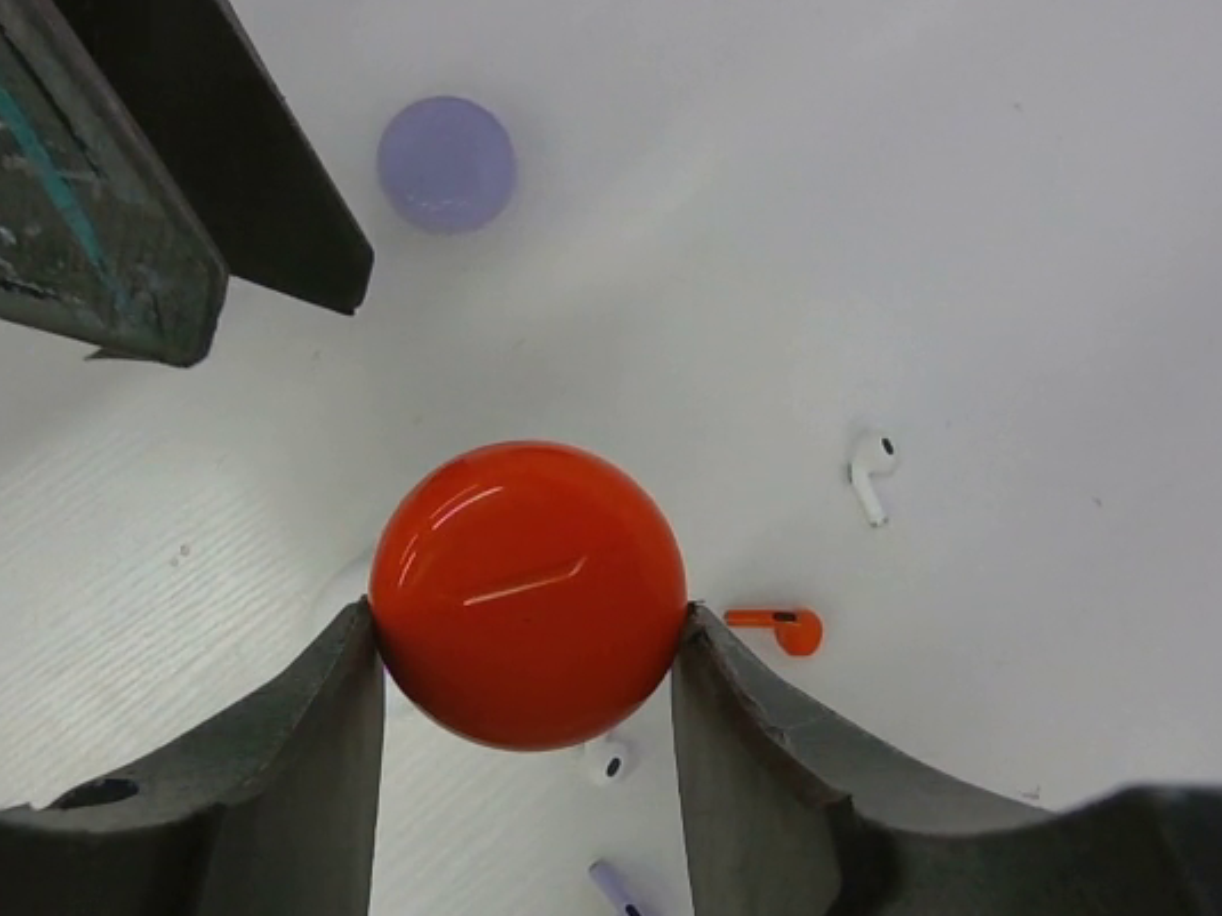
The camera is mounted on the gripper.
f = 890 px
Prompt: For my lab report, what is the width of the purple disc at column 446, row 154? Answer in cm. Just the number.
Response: 4.8

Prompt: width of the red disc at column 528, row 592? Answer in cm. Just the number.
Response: 4.7

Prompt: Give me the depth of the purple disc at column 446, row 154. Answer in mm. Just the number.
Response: 315

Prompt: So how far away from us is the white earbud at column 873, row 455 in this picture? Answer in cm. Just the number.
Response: 31.0

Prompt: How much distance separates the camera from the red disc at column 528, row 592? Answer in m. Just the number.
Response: 0.131

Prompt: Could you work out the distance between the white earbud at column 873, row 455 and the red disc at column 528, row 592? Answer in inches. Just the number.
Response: 8.5

